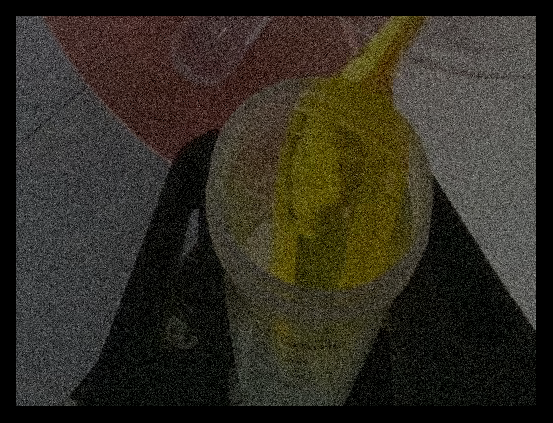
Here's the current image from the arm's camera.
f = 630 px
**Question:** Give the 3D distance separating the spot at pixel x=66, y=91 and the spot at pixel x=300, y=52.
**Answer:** about 0.206 metres

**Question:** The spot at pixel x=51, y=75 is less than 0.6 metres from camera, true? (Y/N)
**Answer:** Y

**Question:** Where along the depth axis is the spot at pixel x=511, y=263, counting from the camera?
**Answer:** about 0.326 metres

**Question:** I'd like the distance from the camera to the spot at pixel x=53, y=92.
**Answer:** about 0.398 metres

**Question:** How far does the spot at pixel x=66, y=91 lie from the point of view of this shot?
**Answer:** about 0.409 metres

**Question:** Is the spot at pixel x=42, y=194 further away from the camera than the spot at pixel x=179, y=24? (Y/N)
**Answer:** Y

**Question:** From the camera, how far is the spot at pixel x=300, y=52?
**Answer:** about 0.268 metres

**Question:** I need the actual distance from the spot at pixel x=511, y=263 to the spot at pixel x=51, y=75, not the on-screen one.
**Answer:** about 0.289 metres

